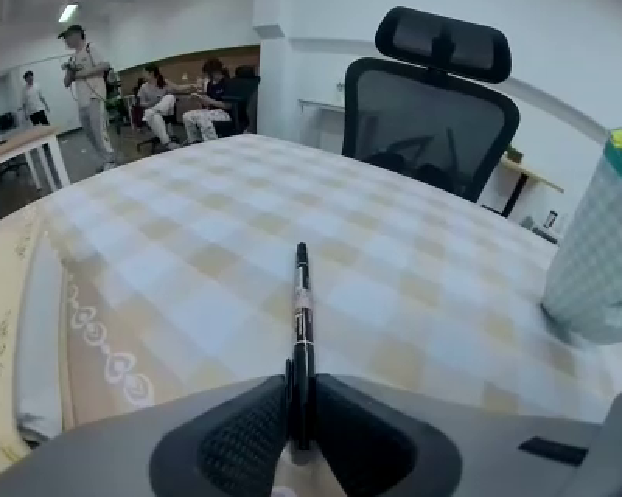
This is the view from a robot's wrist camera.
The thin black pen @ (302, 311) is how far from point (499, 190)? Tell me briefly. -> That's roughly 2.940 m.
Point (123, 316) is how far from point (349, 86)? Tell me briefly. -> That's roughly 0.818 m.
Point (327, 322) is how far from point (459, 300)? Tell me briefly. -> That's roughly 0.121 m.
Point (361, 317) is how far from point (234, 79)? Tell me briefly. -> That's roughly 3.159 m.
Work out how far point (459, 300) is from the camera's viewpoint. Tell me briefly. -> 0.182 m, roughly.
